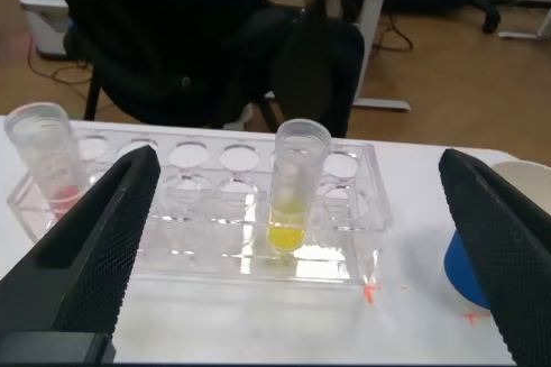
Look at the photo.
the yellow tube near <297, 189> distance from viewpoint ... 21.2 centimetres.
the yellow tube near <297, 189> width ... 2.6 centimetres.
